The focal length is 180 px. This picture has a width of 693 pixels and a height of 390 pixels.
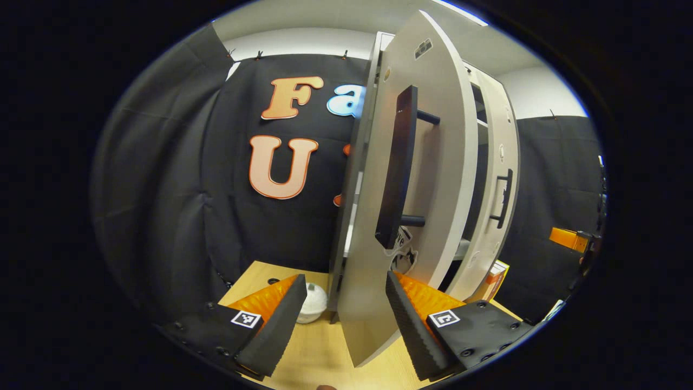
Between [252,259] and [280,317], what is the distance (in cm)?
100.4

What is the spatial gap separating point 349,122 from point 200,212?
949 mm

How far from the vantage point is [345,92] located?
31.05 inches

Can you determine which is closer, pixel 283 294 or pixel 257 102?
pixel 283 294

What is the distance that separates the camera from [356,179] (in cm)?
39.2

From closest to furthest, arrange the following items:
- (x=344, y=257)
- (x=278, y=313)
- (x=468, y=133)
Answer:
(x=278, y=313) → (x=468, y=133) → (x=344, y=257)

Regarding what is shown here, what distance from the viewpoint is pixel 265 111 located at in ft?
2.473

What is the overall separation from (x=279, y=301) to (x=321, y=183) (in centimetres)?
74.4

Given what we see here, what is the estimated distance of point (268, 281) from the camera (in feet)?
2.232

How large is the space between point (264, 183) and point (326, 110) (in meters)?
0.524

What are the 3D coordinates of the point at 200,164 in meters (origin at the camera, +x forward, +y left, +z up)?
(0.653, 0.754, 0.194)

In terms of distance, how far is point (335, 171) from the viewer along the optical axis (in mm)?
810

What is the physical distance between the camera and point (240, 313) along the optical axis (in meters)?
0.062

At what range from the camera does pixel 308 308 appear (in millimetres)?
425

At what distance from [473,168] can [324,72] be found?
1.103m

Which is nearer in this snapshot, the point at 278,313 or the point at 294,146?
the point at 278,313

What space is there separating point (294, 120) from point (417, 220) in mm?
848

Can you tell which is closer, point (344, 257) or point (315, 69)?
point (344, 257)

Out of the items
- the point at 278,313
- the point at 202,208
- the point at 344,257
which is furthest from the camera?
the point at 202,208

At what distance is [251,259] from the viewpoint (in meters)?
0.864

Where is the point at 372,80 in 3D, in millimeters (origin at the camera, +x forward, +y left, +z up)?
(357, -72, 353)

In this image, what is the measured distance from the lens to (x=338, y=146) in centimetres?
79.7

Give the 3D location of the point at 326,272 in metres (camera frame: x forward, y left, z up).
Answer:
(0.900, 0.104, -0.484)
